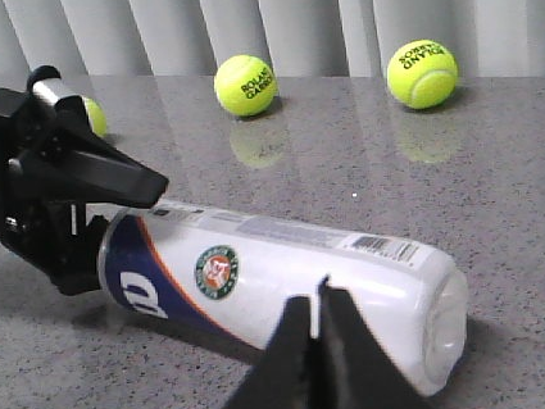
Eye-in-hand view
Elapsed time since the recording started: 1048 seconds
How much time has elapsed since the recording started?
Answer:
1048 seconds have elapsed since the recording started.
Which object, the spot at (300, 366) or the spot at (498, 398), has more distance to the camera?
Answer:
It's the spot at (498, 398).
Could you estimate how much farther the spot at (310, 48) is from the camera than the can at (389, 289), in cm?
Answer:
My estimate is 49.5 centimetres.
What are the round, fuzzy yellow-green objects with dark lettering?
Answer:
Tennis balls
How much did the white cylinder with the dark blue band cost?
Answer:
The photo doesn't show what the white cylinder cost, so I can't tell.
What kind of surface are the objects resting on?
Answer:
A speckled grey, stone-like surface
